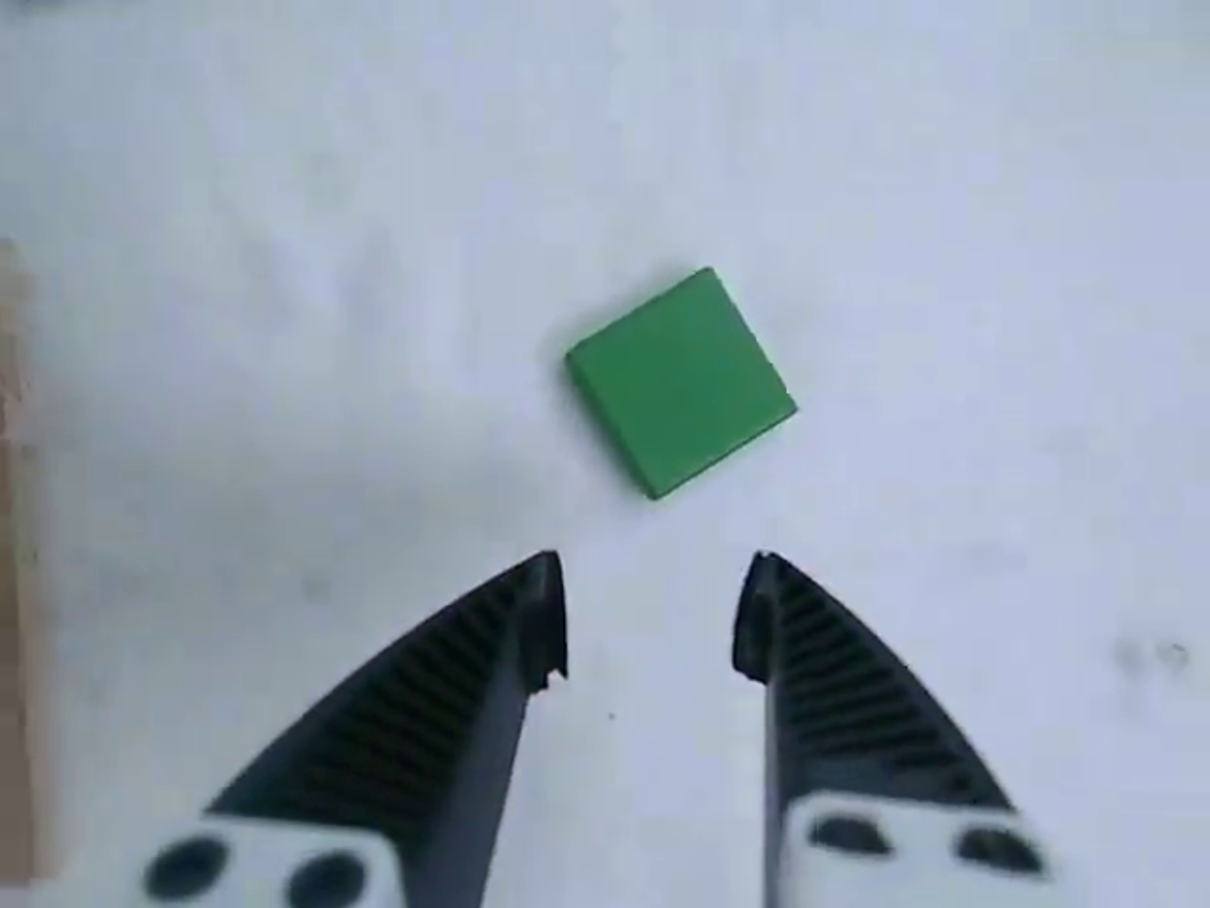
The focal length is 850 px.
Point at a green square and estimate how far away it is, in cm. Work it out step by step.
Pixel: (681, 383)
Opposite edges: (603, 430), (753, 335)
Span in the image = sqrt((753 - 603)**2 + (430 - 335)**2) = 178 px
True span ~ 3.6 cm
Depth = focal length * true span / span in the image = 850 * 3.6 / 178 = 17.2 cm
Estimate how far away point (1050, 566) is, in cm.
18.8
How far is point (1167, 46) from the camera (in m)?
0.194
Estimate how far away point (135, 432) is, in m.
0.170
